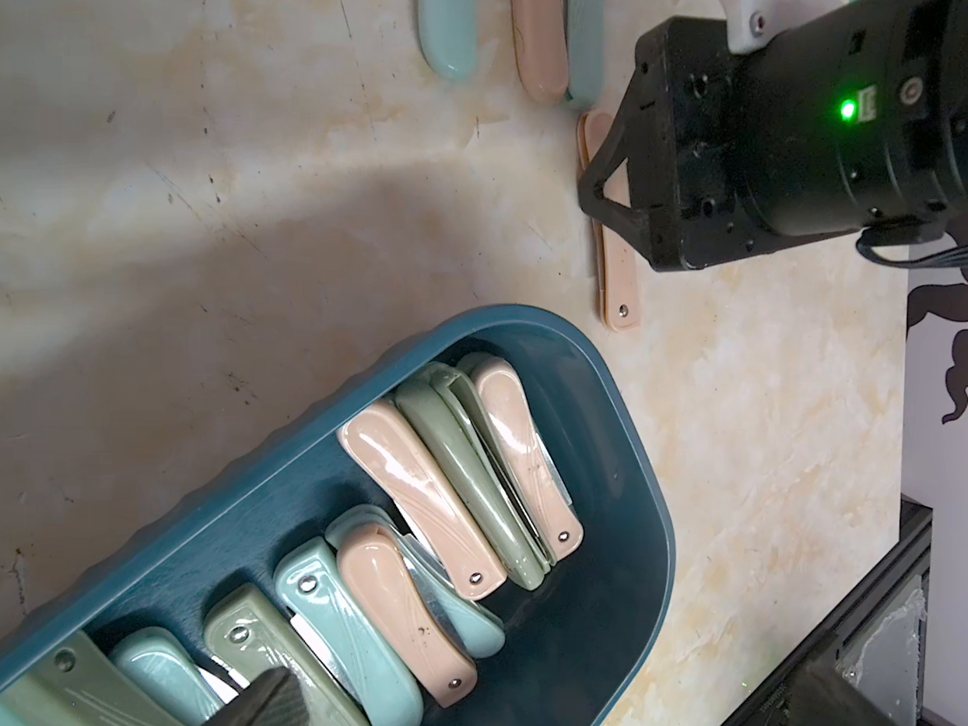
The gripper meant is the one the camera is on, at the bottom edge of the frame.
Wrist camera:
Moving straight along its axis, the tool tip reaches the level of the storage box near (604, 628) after 11.1 cm.
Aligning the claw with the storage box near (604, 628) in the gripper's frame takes 3.0 cm right and 10.5 cm down.
